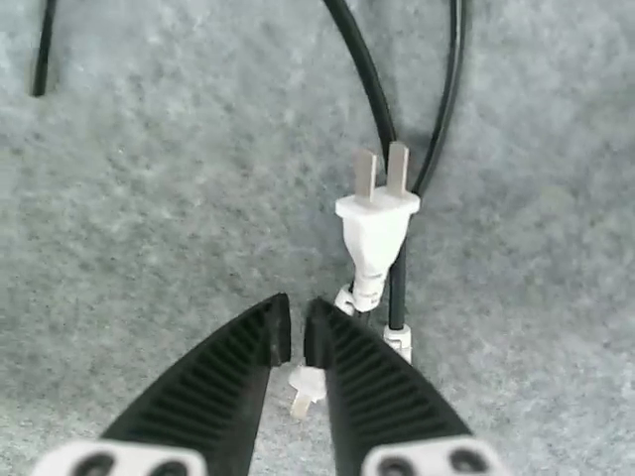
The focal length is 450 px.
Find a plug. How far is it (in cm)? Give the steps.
Pixel: (375, 213)
Edge pixels: (335, 208), (404, 237)
Size in pixels = √((404 − 335)² + (237 − 208)²) = 75 px
True size ≈ 2.3 cm
Distance = focal length × true size / size in pixels = 450 × 2.3 / 75 = 13.8 cm
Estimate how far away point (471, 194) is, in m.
0.147
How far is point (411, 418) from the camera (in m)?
0.086
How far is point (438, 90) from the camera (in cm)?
13.3
